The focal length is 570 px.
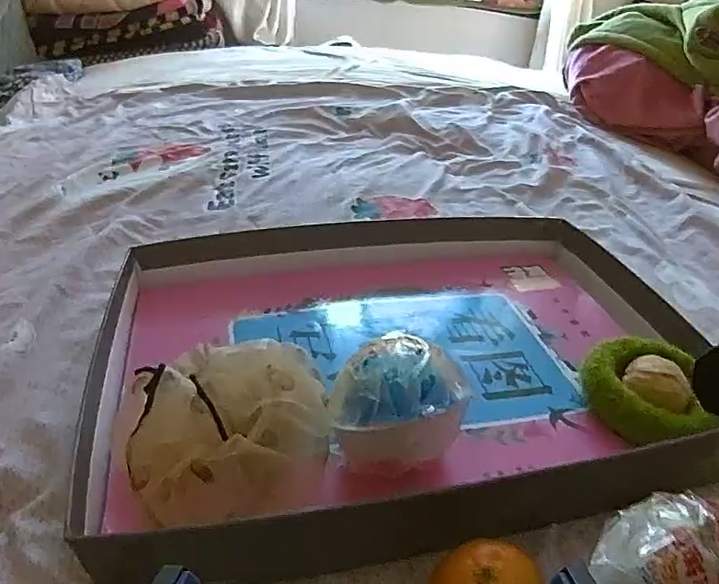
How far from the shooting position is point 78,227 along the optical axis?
0.423 m

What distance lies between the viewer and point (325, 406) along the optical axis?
0.206 meters

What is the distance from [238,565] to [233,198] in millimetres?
368

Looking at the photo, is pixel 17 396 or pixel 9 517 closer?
pixel 9 517

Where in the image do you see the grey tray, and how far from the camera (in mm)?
(298, 553), 173 mm

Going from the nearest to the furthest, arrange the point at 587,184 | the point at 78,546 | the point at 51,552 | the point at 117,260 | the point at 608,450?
the point at 78,546 < the point at 51,552 < the point at 608,450 < the point at 117,260 < the point at 587,184

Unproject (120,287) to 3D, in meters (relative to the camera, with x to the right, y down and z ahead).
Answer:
(-0.135, -0.008, 0.306)

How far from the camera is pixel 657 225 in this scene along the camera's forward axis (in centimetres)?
52.0

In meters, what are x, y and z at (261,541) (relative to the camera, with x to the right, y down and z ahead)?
(-0.032, 0.078, 0.167)

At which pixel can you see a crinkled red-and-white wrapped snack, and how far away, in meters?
(679, 566), 0.131 meters

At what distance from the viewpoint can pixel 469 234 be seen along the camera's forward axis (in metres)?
0.395

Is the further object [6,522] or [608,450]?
[608,450]

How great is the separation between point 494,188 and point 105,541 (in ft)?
1.596

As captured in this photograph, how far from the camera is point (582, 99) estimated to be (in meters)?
0.952

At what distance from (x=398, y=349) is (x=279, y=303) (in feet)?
0.500

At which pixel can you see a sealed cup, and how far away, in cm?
(399,406), 18.2 cm

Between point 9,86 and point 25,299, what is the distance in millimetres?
1030

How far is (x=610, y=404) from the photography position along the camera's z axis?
0.793 feet

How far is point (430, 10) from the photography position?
2712 mm

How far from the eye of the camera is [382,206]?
486 millimetres

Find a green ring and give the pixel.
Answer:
(604,386)
